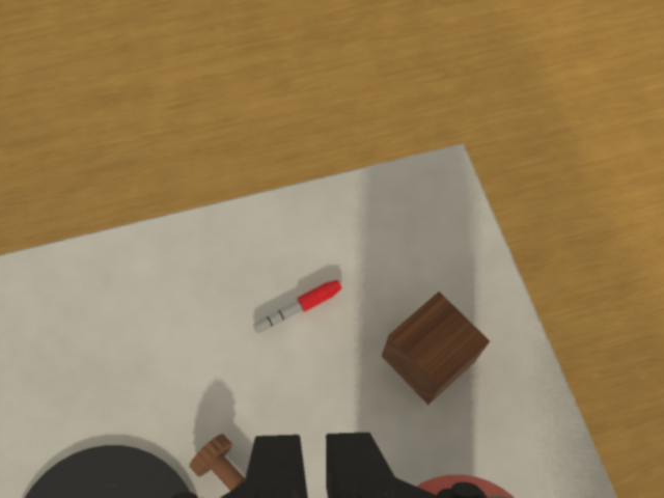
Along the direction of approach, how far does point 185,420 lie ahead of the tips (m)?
Roughly 0.260 m.
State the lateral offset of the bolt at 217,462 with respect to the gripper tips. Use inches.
Left 1.2 in.
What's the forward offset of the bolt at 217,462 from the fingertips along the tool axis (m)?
Roughly 0.230 m.
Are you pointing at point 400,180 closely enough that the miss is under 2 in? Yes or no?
No.
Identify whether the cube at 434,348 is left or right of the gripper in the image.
Right.
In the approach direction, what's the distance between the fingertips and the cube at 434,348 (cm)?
Roughly 24.3 cm.
